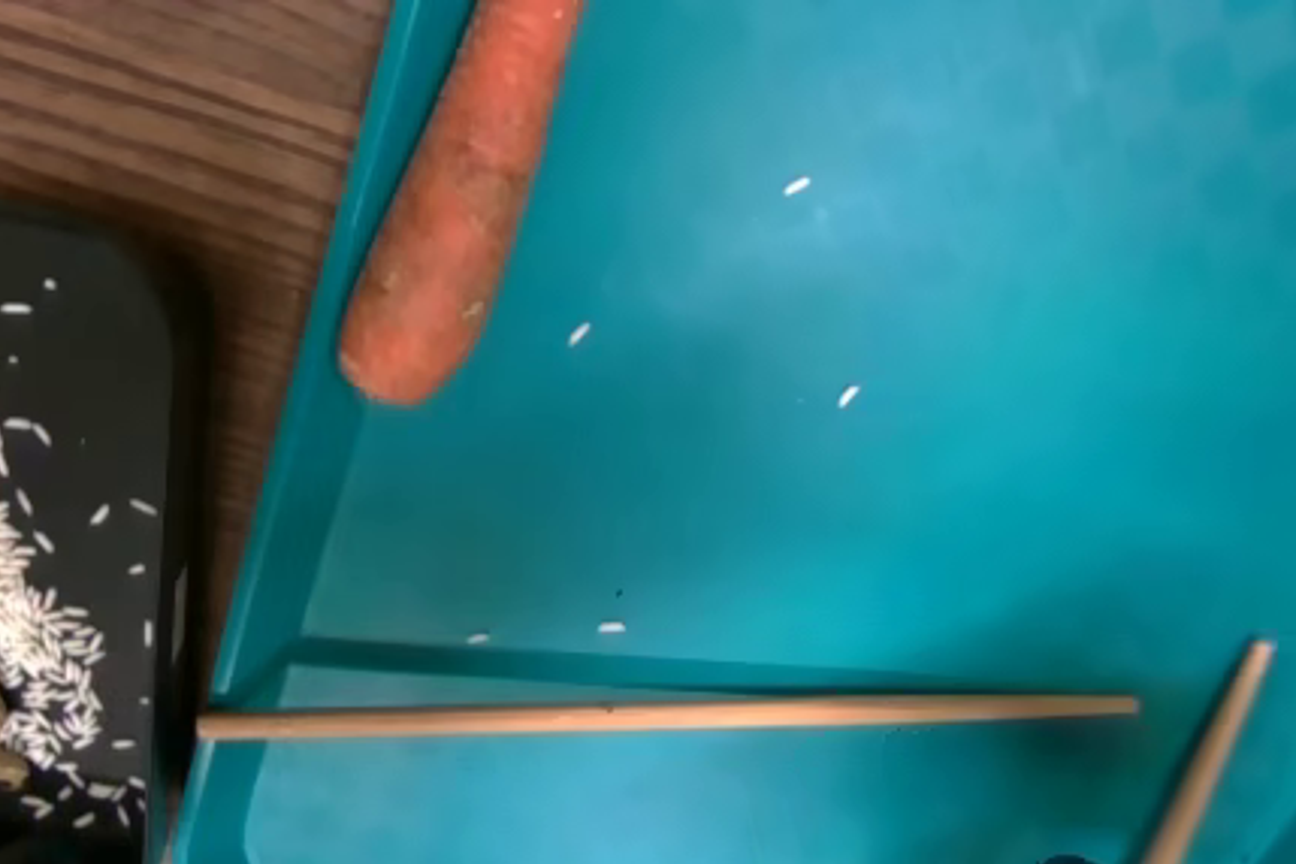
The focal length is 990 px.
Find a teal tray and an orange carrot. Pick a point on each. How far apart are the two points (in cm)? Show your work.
Teal tray: at (1146, 285), depth ≈ 21.9 cm
Orange carrot: at (427, 285), depth ≈ 20.0 cm
Gap in the image plane ≈ 15.9 cm
Depth gap = 21.9 - 20.0 = 1.9 cm
Distance = √(gap in the image plane² + depth gap²) = √(15.9² + 1.9²) = 16.0 cm
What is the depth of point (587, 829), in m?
0.276
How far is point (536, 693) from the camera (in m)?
0.260
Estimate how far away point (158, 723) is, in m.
0.243
